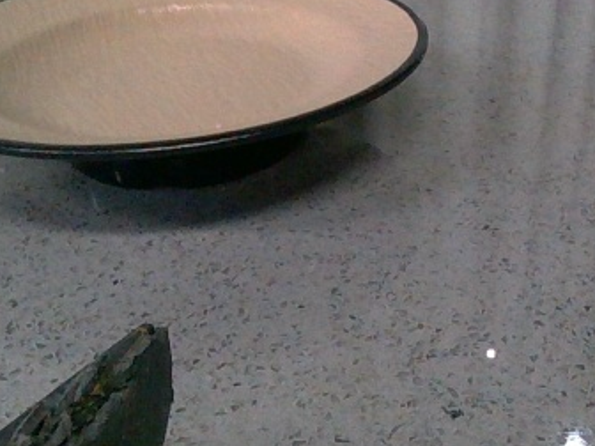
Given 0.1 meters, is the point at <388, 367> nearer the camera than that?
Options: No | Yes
No
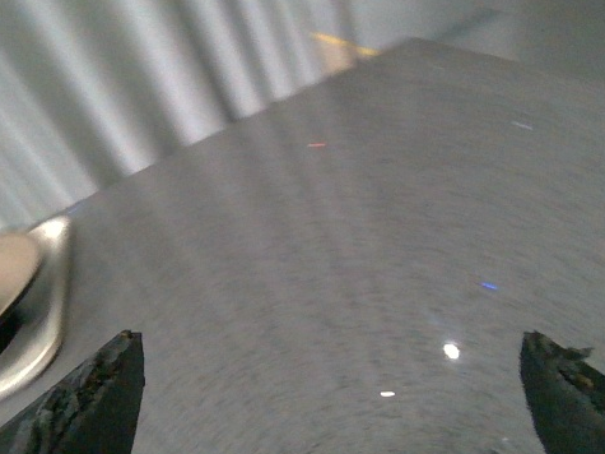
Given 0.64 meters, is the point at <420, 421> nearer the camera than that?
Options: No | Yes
Yes
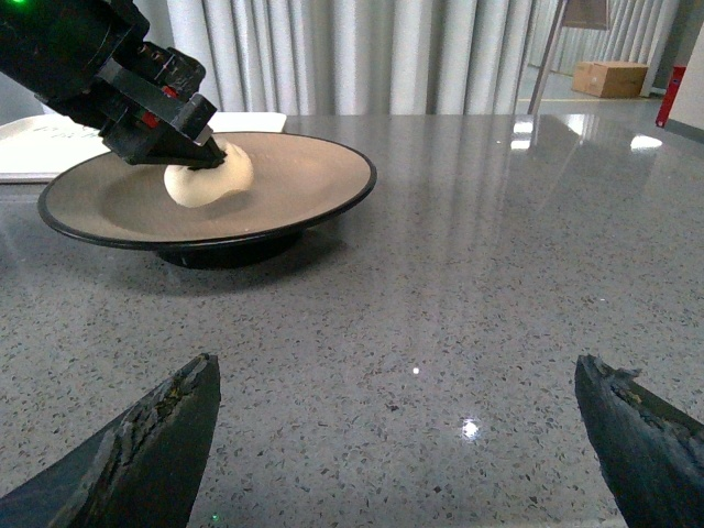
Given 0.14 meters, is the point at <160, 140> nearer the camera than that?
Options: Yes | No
No
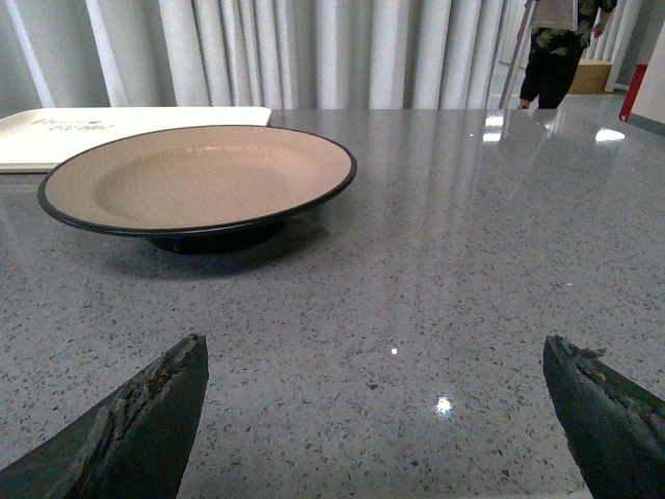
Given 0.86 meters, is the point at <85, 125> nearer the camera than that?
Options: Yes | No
Yes
